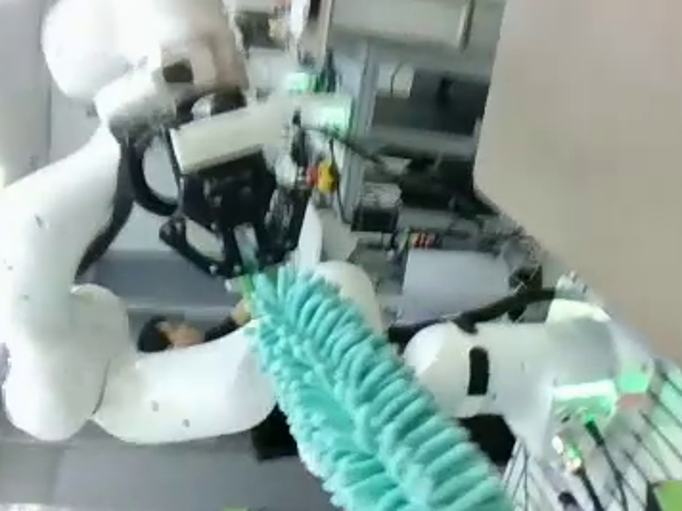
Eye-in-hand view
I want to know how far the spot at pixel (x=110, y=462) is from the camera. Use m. Looks like 3.271 m.
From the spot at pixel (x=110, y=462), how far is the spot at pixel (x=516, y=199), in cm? Just about 299.7 cm.
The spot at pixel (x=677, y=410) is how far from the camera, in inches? I'd estimate 21.2 in.
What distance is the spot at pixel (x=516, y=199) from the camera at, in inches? Estimated at 33.3 in.
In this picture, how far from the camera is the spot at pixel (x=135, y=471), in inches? It's about 128.3 in away.
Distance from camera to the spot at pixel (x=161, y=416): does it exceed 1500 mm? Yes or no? no
